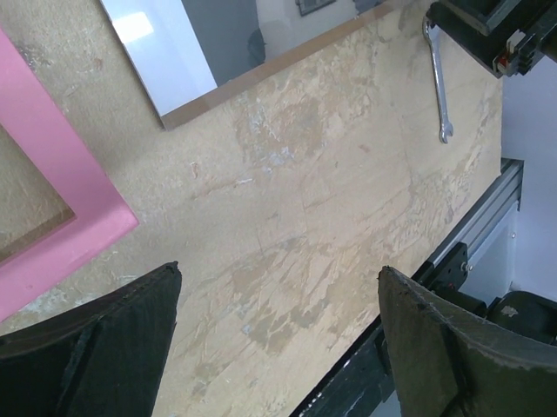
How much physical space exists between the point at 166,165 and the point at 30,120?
7.1cm

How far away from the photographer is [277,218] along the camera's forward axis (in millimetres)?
273

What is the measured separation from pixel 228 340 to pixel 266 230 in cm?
8.4

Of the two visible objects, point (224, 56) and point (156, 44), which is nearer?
point (156, 44)

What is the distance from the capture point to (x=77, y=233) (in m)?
0.171

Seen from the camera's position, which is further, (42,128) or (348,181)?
(348,181)

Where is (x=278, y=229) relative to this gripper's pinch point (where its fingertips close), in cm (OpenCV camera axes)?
(-0.1, -1.0, 12.7)

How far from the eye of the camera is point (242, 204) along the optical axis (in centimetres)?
25.0

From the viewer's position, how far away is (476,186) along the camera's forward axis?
48.9 centimetres

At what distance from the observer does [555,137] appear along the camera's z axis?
516 millimetres

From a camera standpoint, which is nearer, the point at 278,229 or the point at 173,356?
the point at 173,356

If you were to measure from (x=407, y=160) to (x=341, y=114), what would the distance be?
11.2cm

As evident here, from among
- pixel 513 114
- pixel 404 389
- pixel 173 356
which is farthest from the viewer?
pixel 513 114

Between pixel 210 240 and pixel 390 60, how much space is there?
0.699 ft

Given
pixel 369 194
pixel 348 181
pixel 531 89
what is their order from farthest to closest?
pixel 531 89 → pixel 369 194 → pixel 348 181

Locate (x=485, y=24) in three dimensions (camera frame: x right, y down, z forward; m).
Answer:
(0.123, -0.109, 0.214)

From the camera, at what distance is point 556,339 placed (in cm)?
34.2

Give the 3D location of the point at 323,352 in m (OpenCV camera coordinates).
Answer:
(0.043, 0.137, 0.351)

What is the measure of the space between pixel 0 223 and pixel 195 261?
101 millimetres

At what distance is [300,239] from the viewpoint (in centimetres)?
29.4

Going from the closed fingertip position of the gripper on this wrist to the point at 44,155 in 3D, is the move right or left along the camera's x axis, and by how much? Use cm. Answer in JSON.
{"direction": "left", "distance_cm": 9.6}

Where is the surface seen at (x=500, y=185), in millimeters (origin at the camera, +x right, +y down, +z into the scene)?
(339, -35, 548)

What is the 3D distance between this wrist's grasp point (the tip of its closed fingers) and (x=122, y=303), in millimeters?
63

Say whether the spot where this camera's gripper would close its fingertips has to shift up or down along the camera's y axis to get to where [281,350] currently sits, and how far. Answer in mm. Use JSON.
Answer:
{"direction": "down", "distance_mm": 93}

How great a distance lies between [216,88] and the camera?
213 millimetres

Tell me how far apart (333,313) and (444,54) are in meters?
0.276

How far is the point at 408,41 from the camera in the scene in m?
0.320
